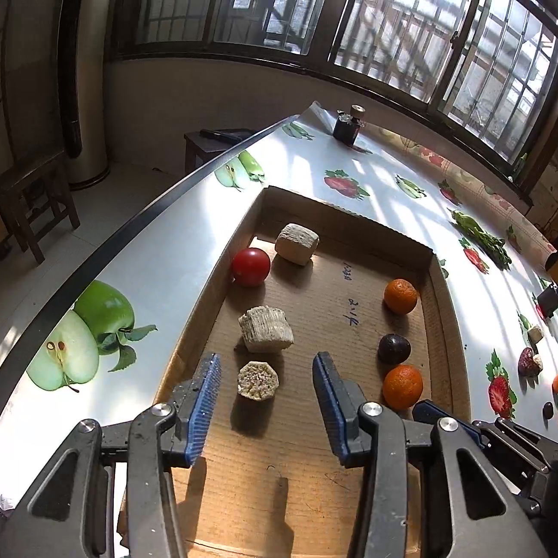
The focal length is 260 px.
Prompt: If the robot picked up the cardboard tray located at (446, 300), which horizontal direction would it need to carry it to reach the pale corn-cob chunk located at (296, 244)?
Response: left

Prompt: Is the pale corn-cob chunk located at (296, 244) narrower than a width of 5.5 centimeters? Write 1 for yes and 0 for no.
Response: 1

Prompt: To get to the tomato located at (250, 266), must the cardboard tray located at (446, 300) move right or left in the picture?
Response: left

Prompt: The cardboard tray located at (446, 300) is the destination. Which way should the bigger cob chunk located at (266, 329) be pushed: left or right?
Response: right

